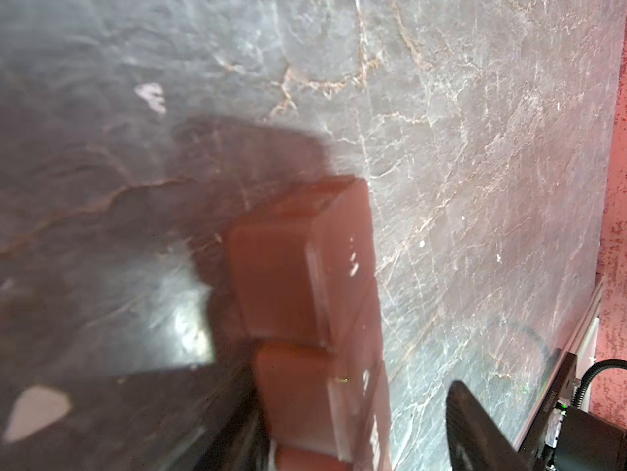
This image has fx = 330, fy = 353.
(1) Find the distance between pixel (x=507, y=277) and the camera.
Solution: 22.0 centimeters
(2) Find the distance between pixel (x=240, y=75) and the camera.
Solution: 8.2 centimeters
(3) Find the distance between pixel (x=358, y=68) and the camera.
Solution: 10.4 centimeters
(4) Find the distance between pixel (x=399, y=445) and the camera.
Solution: 16.0 centimeters
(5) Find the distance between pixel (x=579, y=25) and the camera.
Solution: 24.6 centimeters
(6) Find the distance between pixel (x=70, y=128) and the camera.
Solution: 6.6 centimeters
